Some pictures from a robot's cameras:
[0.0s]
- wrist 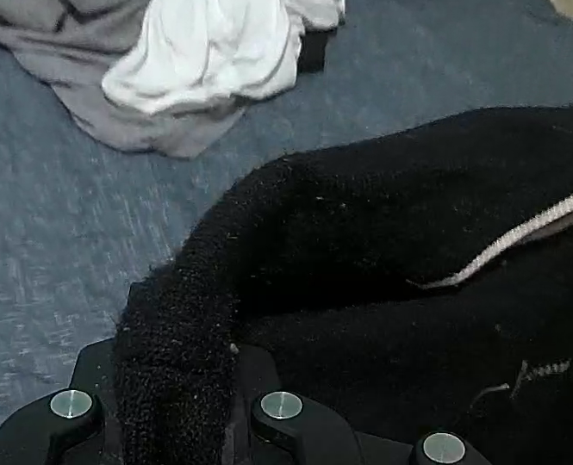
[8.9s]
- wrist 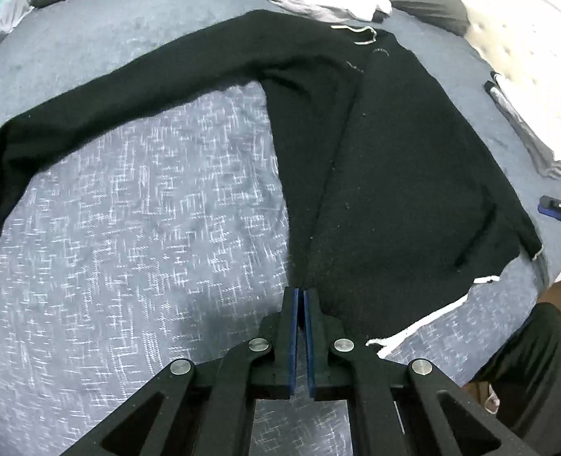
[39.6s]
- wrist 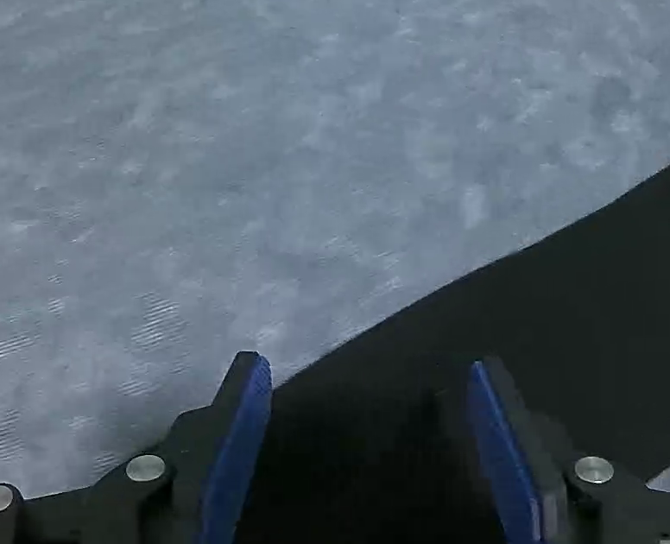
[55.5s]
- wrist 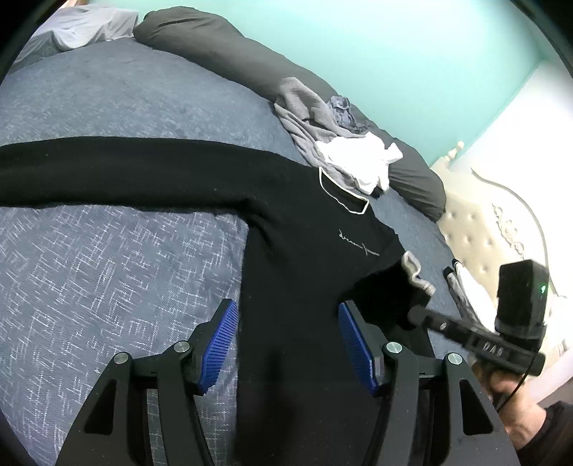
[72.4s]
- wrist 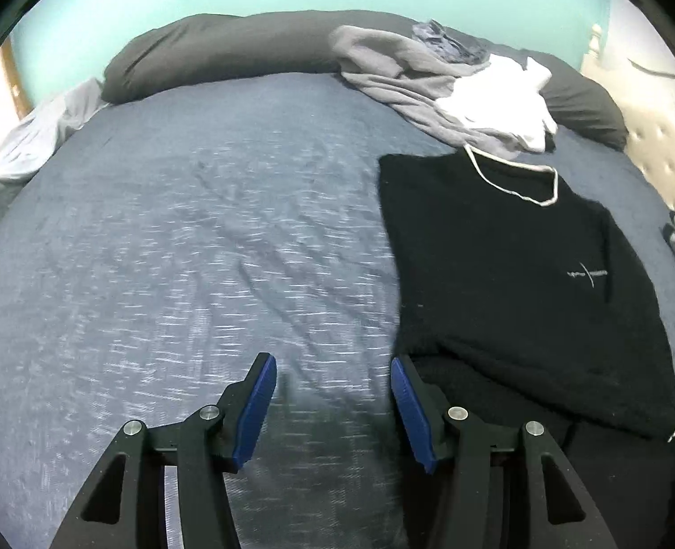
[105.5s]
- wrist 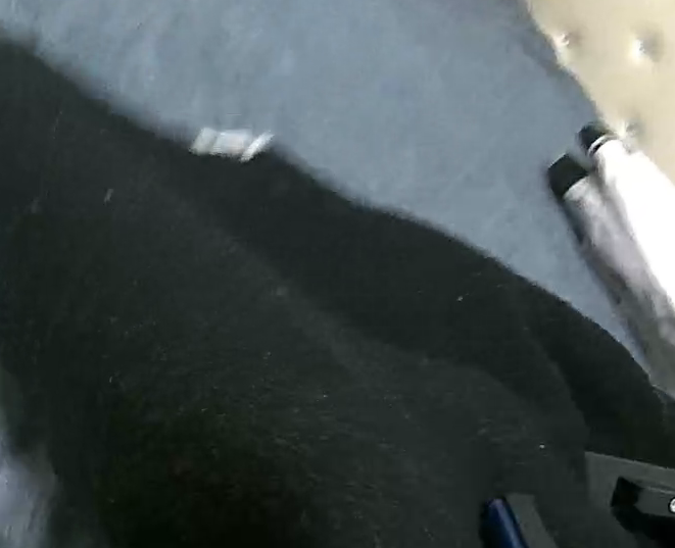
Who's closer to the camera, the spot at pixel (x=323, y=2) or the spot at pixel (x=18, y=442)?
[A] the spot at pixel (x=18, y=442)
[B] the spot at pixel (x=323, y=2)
A
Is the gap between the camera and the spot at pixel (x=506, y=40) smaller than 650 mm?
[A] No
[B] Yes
A
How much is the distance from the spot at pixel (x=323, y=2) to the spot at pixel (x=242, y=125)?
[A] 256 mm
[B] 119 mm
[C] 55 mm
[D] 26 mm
A
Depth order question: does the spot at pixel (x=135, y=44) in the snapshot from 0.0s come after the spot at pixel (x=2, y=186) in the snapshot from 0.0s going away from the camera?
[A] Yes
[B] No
A
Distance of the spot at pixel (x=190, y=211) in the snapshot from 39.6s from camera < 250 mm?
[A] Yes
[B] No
A
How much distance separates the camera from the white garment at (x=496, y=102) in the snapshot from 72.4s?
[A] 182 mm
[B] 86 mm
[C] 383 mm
C
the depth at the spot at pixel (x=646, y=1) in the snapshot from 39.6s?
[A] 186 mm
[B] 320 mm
B
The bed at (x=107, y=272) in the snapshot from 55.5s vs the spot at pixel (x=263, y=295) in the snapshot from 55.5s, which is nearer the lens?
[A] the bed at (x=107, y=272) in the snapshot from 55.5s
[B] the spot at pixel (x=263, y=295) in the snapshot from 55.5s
A
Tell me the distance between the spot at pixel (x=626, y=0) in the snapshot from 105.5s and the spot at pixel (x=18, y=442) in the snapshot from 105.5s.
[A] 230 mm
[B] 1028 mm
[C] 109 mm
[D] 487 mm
B
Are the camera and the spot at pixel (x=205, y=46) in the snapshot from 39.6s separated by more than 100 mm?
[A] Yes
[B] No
A
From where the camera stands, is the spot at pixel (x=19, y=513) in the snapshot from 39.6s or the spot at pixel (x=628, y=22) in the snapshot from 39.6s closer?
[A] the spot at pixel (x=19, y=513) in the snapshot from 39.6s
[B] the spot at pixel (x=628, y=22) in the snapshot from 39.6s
A
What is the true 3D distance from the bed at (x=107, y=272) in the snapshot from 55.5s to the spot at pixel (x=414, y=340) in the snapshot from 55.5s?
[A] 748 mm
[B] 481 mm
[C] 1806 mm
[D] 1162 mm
B
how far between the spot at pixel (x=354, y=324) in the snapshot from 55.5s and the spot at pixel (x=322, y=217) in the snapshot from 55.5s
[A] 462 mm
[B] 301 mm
B
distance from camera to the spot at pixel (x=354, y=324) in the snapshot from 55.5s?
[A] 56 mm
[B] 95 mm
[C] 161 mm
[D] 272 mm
B
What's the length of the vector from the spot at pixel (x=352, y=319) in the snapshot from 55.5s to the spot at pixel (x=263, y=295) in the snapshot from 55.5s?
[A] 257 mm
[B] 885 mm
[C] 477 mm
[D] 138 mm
D
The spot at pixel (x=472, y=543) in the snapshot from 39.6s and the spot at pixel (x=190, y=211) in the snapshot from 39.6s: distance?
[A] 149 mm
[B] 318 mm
A
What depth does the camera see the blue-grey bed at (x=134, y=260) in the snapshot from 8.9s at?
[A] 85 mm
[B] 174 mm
B
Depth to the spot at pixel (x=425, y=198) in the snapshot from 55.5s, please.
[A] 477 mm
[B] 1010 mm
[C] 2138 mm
B
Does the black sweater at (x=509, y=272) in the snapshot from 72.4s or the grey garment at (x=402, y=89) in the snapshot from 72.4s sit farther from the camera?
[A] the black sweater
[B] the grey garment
B
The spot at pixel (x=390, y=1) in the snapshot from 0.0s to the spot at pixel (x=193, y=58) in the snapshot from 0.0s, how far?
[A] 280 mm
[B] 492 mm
B
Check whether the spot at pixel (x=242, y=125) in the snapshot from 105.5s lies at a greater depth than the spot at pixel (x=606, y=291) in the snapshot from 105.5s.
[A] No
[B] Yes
A
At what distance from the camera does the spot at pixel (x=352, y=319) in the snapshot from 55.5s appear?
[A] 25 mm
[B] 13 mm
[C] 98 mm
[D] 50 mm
C
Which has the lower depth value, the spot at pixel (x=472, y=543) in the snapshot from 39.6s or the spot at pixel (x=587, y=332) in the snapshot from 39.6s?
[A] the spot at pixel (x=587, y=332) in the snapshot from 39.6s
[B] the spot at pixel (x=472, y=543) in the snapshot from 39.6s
B
